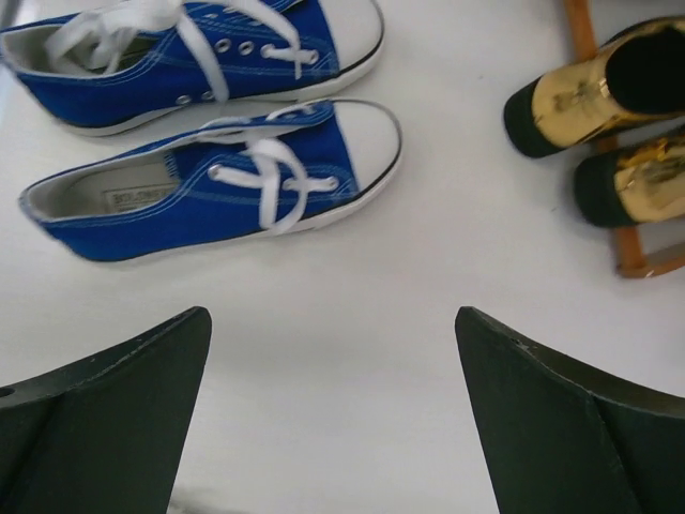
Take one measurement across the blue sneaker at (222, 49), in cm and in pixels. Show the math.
Physical span ≈ 24.1 cm
Edges: (24, 83), (382, 22)
Span in the image = √((382 − 24)² + (83 − 22)²) = 363 px
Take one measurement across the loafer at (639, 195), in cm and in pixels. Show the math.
Physical span ≈ 6.4 cm
Edges: (625, 149), (648, 222)
Span in the image = √((648 − 625)² + (222 − 149)²) = 77 px
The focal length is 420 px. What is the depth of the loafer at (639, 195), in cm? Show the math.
Distance from the camera = focal length × physical span / span in the image = 420 × 6.4 / 77 = 34.9 cm
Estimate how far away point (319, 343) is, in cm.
33.9
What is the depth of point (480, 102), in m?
0.386
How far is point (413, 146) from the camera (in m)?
0.366
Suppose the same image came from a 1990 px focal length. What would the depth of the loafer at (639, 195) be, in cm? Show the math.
Distance from the camera = focal length × physical span / span in the image = 1990 × 6.4 / 77 = 165.4 cm
